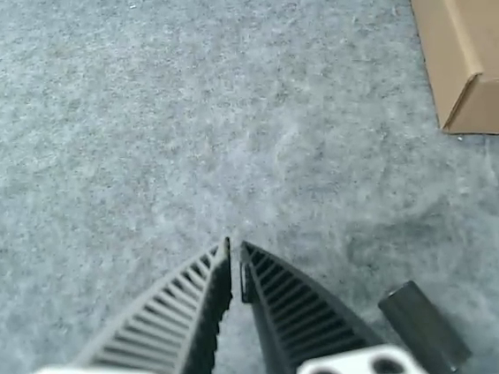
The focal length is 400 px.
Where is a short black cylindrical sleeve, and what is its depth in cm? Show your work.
Position in the image: (425, 328)
Endpoints: (406, 344), (443, 316)
Size in the image = √((443 − 406)² + (344 − 316)²) = 46 px
Real size ≈ 1.8 cm
Distance = focal length × real size ÷ size in the image = 400 × 1.8 ÷ 46 = 15.7 cm
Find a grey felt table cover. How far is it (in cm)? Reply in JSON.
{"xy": [168, 102], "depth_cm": 21.8}
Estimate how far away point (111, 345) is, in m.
0.08
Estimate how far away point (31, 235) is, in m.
0.19
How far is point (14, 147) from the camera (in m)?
0.21
